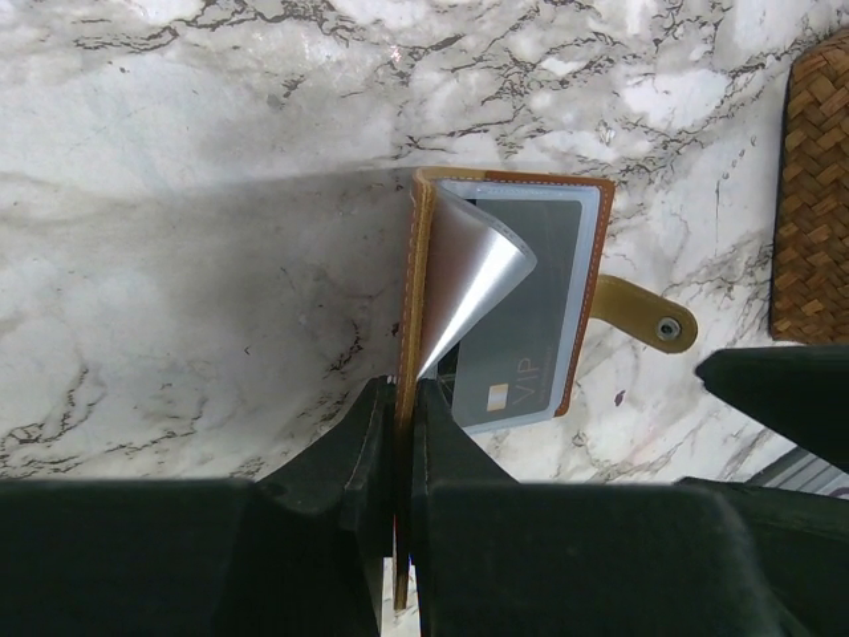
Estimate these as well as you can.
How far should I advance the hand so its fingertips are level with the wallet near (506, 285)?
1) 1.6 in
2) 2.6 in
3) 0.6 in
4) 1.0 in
3) 0.6 in
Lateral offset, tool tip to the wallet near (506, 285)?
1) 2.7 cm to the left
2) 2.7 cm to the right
2) 2.7 cm to the right
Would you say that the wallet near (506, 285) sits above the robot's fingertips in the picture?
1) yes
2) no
1) yes
